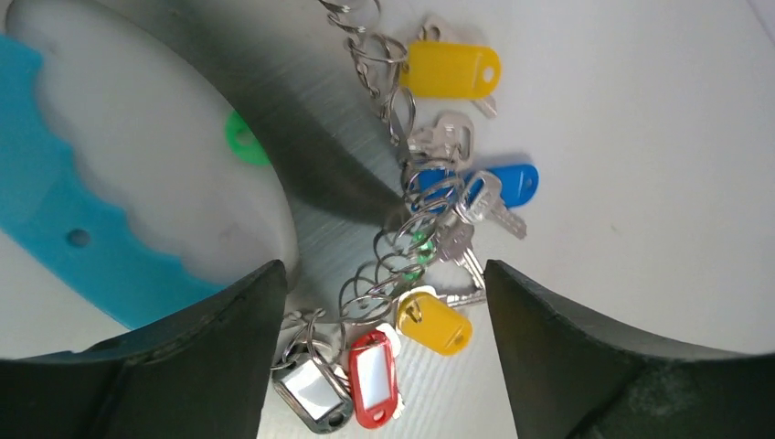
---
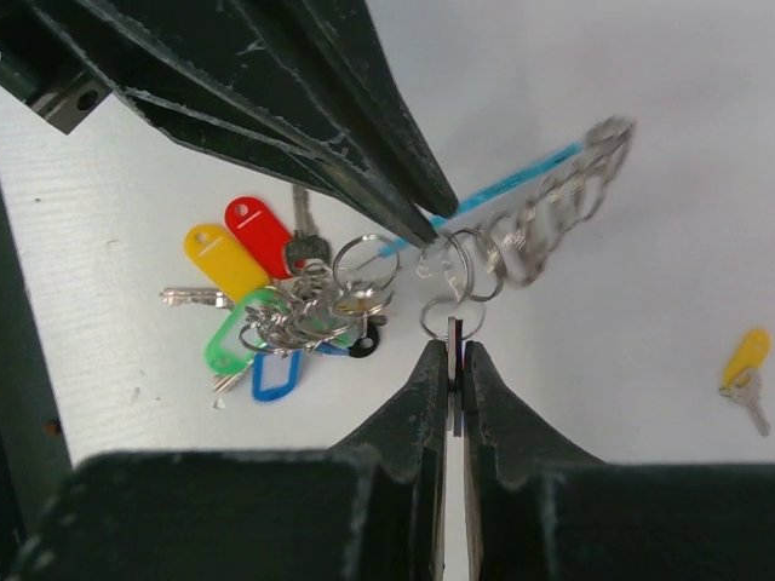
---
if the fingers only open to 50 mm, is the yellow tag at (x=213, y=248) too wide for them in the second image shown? no
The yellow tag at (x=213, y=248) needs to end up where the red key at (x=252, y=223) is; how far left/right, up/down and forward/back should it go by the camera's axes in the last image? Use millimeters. right 18 mm, then up 13 mm, then forward 5 mm
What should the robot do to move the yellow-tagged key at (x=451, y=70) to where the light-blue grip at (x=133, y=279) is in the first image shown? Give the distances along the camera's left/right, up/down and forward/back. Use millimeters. left 108 mm, then down 79 mm, then back 31 mm
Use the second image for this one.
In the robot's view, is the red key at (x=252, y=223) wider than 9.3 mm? yes
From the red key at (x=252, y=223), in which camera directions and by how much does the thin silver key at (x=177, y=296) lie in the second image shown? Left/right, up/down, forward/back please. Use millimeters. left 35 mm, then down 37 mm, then back 7 mm
